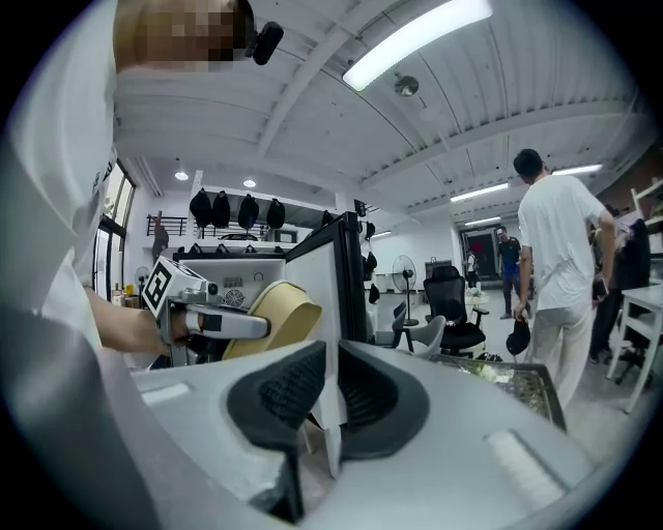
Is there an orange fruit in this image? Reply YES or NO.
NO
Measure the straight-line distance from pixel (278, 337) to the container at (271, 316). I need it in inches. Number only.
1.1
